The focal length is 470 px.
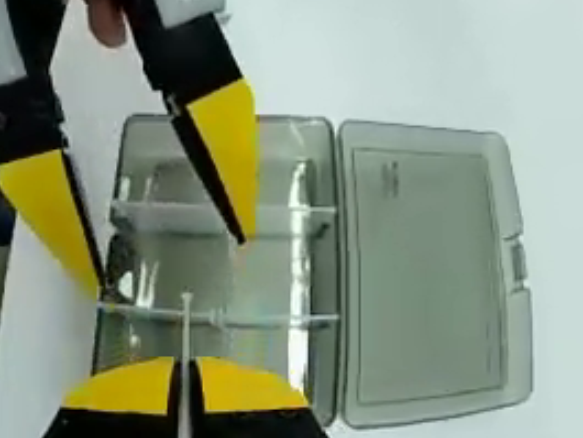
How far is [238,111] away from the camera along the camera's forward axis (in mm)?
134

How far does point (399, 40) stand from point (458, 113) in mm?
72

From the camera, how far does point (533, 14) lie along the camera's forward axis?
36.4 centimetres

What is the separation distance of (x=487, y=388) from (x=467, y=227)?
0.316ft

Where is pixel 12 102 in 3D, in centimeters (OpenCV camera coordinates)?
(-7.5, -3.1, 10.7)

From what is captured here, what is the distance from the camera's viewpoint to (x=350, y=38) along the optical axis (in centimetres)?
33.0

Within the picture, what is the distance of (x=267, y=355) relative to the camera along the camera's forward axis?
0.255m

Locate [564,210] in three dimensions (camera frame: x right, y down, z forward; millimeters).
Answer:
(206, 2, 304)

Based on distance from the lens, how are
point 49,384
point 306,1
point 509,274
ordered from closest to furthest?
point 49,384
point 509,274
point 306,1

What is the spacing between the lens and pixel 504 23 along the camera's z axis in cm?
35.6

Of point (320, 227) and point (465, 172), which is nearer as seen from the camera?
point (320, 227)

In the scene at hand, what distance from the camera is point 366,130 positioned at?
0.265 m

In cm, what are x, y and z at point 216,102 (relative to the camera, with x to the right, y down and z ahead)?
(-2.1, -3.4, 13.0)

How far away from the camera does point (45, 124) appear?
0.111 metres

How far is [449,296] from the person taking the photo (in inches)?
10.23

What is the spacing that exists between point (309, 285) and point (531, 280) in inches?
6.11

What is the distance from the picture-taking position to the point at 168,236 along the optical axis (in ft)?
0.886

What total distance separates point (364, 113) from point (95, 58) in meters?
0.198

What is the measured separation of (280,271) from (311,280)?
0.019 m

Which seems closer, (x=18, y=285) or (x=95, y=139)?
(x=18, y=285)

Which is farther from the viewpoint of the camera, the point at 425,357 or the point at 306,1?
the point at 306,1

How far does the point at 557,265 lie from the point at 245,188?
0.258 meters

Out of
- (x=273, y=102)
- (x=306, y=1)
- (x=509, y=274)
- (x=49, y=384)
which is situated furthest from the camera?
(x=306, y=1)
